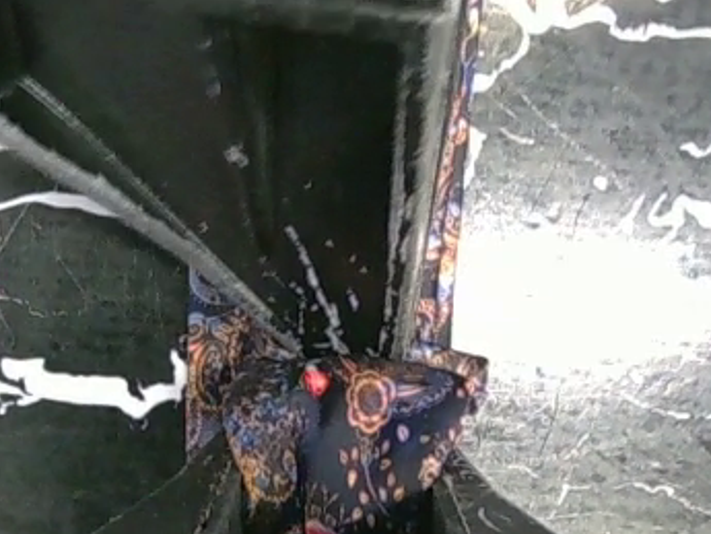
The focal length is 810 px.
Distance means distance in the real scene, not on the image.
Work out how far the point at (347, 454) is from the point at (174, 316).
55 mm.
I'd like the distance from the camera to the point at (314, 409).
116 mm.
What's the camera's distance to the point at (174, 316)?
154 mm.
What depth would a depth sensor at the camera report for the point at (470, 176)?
161 mm.
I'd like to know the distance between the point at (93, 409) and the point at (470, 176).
86 mm.
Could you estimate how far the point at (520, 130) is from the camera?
162 mm.
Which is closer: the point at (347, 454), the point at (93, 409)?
The point at (347, 454).
